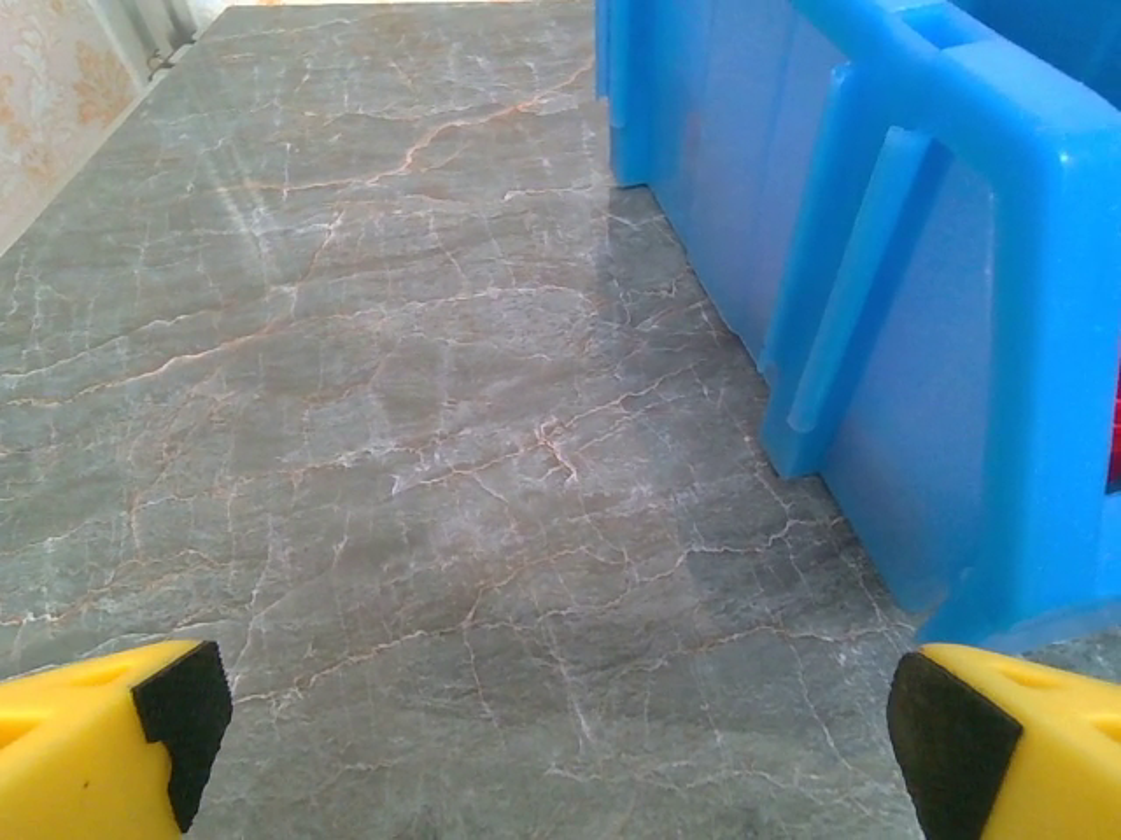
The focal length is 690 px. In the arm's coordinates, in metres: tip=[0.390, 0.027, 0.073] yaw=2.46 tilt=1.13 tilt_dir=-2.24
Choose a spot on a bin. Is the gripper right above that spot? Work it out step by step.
Bin: pixel (885, 175)
Where the gripper would land: (570, 778)
Offset right in the image ≈ 0.052 m
Offset up in the image ≈ 0.065 m
Image right, in the arm's axes = (cos(yaw), sin(yaw)) = (cos(2.46), sin(2.46)) = (-0.777, 0.630)
Image up, in the arm's axes = (-sin(yaw), cos(yaw)) = (-0.630, -0.777)
Move = offset right · image right + offset up · image up = 0.052 · (-0.777, 0.630) + 0.065 · (-0.630, -0.777) = (-0.081, -0.018) m
Goal = tip + move = (0.390, 0.027) + (-0.081, -0.018) = (0.309, 0.009) m
Length of the move = √((-0.081)² + (-0.018)²) = 0.083 m
Lined up (within 0.02 m)? 0.083 ≥ 0.02, so no
